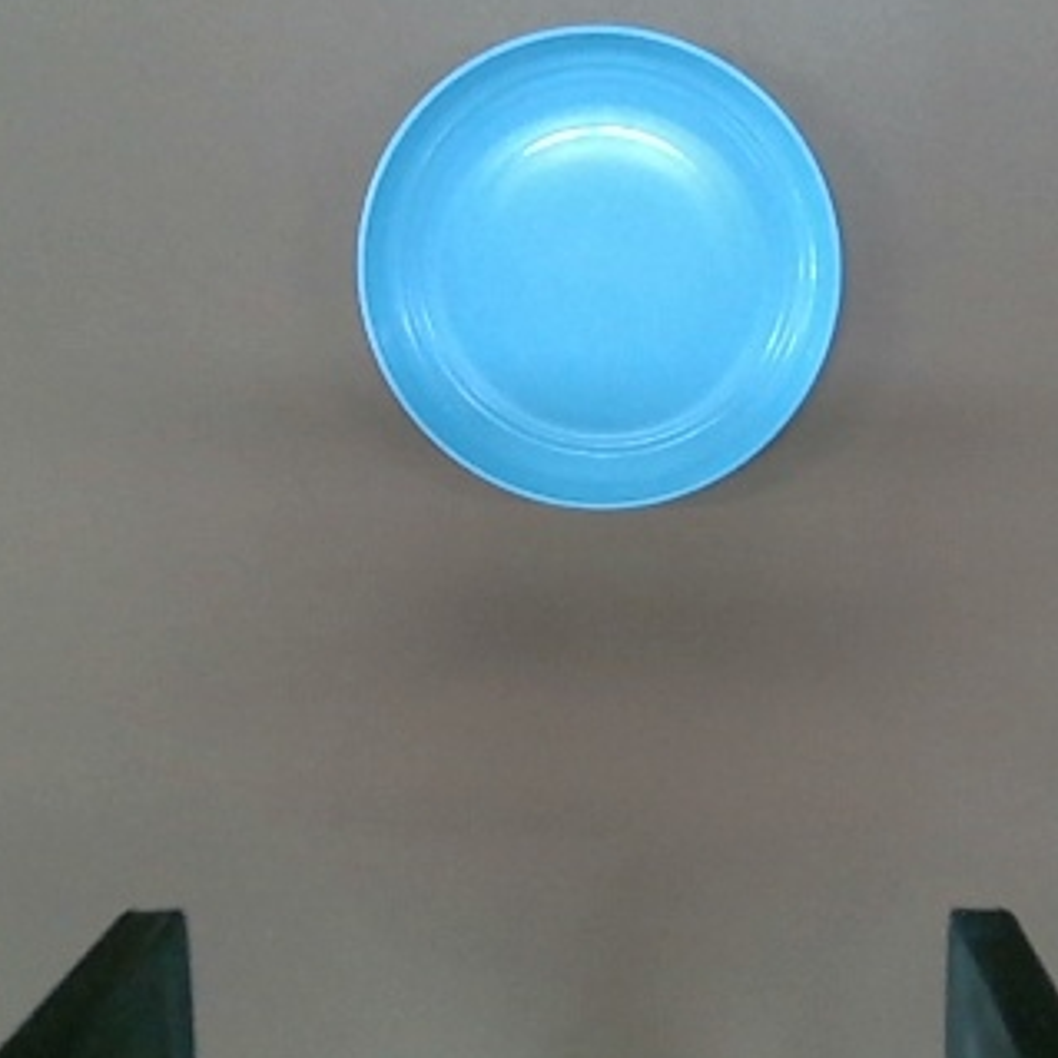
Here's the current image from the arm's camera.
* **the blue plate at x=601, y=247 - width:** 19.7 centimetres
